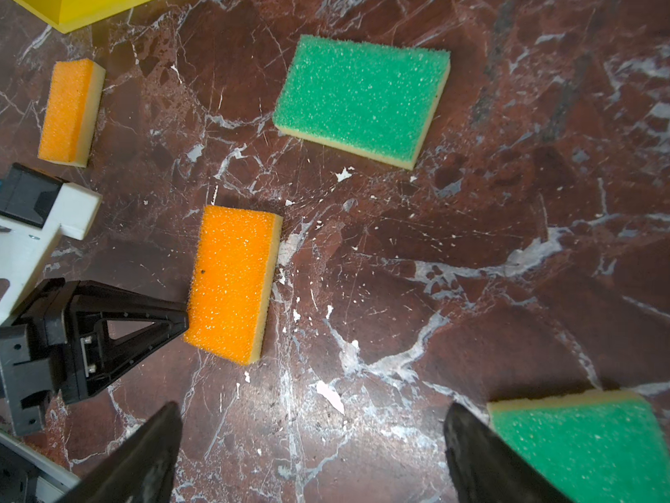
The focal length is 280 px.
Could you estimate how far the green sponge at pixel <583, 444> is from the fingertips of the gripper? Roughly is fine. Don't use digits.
fifteen centimetres
